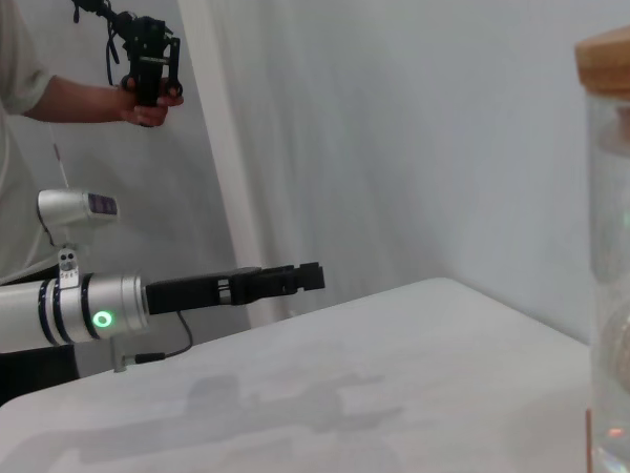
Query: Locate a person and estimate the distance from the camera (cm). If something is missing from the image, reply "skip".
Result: (23, 85), 111.4 cm
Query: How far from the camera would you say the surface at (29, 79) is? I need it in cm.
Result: 112.0 cm.
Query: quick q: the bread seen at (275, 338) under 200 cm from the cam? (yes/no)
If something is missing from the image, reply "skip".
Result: skip
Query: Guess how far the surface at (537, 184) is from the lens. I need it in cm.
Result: 72.2 cm.
